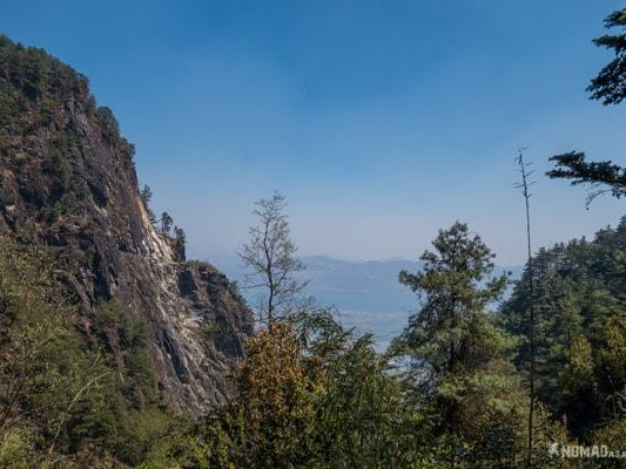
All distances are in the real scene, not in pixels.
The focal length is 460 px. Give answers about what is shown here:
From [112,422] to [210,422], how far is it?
46.3m

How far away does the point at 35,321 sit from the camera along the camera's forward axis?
19.0ft

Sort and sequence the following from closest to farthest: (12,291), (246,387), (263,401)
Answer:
(12,291) < (263,401) < (246,387)

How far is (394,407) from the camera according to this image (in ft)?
12.3

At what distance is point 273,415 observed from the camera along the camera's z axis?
5825 mm

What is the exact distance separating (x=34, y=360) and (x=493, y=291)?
13999mm

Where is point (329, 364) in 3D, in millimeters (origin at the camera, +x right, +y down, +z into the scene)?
(153, 1205, 4267)

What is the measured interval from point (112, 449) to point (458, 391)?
1706 inches

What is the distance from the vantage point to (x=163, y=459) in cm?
832

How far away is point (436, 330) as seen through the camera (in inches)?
616

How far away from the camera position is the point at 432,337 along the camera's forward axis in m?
15.6

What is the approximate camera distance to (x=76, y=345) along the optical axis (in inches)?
2070

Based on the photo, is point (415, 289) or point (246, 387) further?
point (415, 289)

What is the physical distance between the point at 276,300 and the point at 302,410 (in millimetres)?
10246

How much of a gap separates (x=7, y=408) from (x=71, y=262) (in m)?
75.7

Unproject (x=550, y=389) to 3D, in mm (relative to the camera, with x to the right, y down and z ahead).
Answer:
(18244, 11964, 35429)

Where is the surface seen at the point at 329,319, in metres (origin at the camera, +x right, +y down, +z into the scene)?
(0.17, 0.90, 4.86)

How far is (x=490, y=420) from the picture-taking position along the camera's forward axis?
47.4 feet

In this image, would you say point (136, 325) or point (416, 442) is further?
point (136, 325)

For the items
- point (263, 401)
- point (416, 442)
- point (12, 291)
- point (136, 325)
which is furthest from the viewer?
point (136, 325)

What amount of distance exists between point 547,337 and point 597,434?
100 feet

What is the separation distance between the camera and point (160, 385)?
7166cm

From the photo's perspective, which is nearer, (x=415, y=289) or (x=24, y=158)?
(x=415, y=289)
